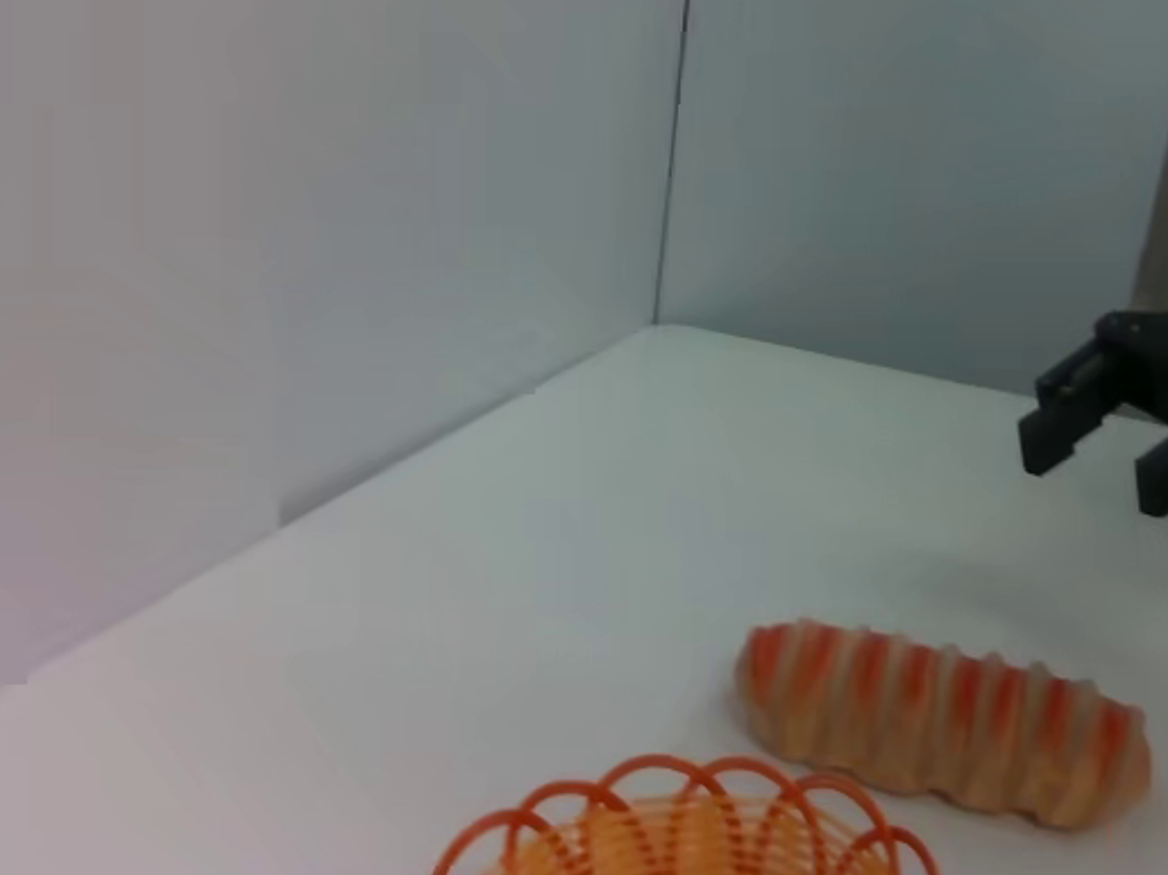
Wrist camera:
### What distance separates the bread seen at [946, 724] from the basket seen at [676, 842] in millimeters? No need to be exact.
113 millimetres

### width of the bread in millimeters? No need to be exact.
47 millimetres

### How long would the bread be if I held it up to a ruler in millimeters? No need to be exact.
139 millimetres

